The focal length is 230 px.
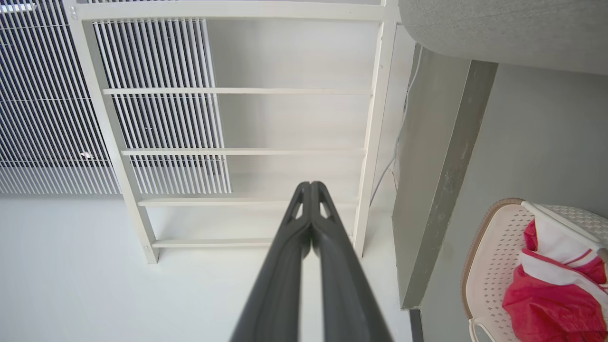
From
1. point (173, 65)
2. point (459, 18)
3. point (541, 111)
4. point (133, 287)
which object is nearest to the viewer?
point (459, 18)

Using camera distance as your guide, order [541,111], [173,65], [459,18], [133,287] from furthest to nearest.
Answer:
[133,287]
[173,65]
[541,111]
[459,18]

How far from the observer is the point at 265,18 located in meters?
0.64

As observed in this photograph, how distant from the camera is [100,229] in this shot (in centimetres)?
98.2

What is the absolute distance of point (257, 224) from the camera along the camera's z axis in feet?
3.30

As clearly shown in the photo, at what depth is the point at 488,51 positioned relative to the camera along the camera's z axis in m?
0.24

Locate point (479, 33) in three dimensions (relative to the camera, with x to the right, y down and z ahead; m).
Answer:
(0.172, -0.133, 0.221)

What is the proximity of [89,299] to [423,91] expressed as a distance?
149.6cm

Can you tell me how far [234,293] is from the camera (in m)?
0.91

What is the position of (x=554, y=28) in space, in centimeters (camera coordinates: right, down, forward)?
(17.6, -9.9, 15.2)

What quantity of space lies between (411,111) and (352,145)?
284 millimetres

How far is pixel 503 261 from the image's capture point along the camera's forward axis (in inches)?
17.86

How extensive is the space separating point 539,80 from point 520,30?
0.40 meters

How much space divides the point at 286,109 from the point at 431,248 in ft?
2.49

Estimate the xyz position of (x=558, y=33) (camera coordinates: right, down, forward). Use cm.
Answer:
(17.8, -9.5, 15.1)

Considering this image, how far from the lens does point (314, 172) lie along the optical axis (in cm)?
107.8

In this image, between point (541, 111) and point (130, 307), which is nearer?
point (541, 111)

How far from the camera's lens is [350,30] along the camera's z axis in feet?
2.82

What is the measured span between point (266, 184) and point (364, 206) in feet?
1.52

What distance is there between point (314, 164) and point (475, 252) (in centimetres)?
70.4

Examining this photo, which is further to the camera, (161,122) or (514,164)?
(161,122)

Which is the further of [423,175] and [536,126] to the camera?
[423,175]

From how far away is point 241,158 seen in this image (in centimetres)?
102.8
